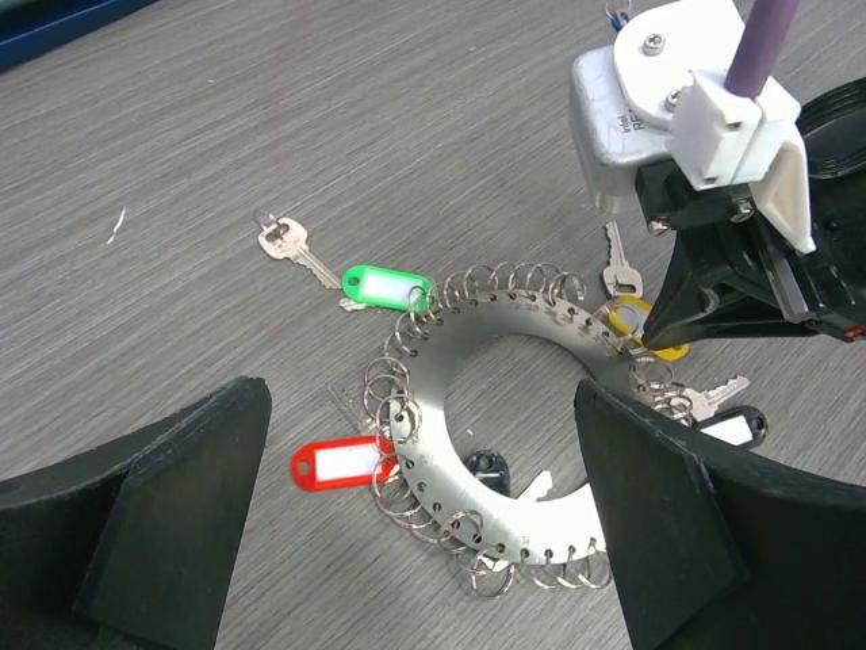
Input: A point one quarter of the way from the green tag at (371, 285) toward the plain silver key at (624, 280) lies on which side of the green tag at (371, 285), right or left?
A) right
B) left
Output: A
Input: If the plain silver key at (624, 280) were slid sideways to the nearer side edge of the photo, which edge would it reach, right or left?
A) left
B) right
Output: B
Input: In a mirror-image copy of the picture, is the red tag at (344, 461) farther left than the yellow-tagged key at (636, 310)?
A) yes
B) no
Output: B
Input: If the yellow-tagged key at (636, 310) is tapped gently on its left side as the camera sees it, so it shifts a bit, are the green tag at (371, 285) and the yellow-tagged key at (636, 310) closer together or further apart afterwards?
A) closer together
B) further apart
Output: B
